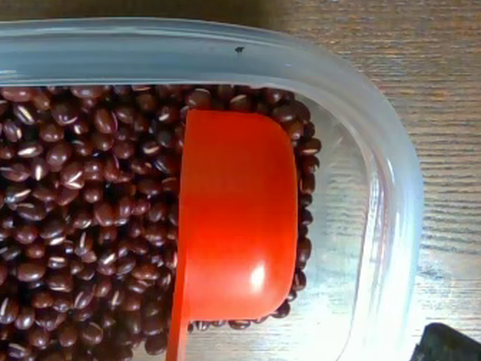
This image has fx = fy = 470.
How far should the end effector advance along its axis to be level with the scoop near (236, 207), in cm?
2.6

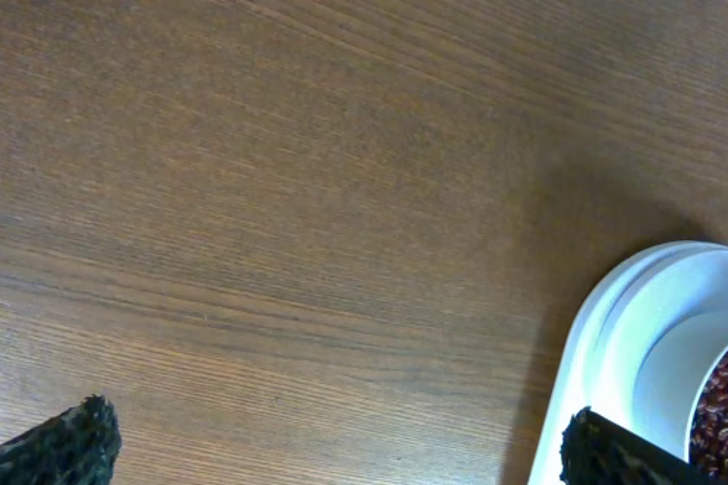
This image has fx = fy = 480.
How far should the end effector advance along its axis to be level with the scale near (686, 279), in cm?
15.4

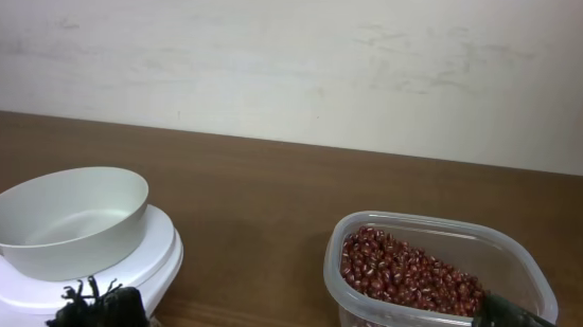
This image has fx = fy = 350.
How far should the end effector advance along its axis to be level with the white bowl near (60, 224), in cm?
20.3

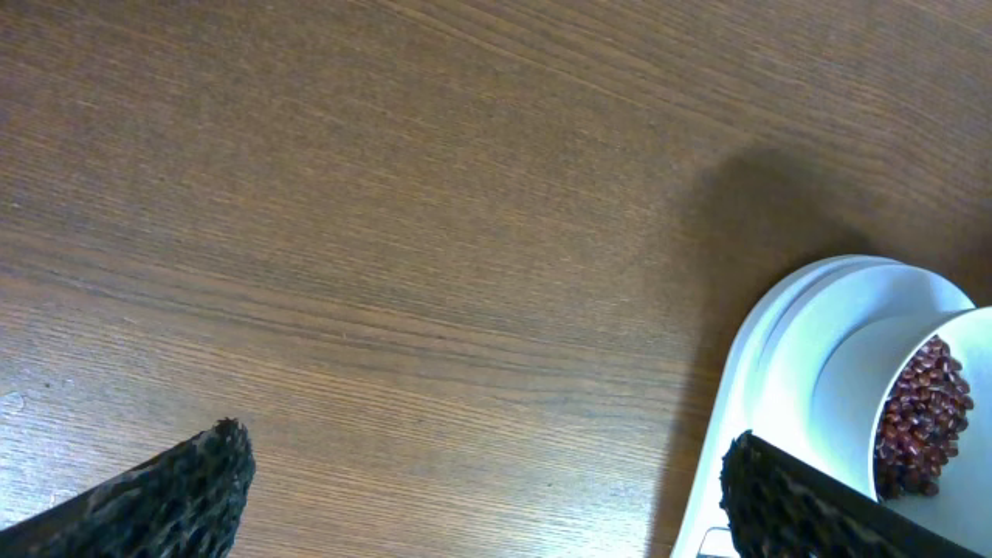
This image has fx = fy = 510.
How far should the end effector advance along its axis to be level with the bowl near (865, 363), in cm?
11.9

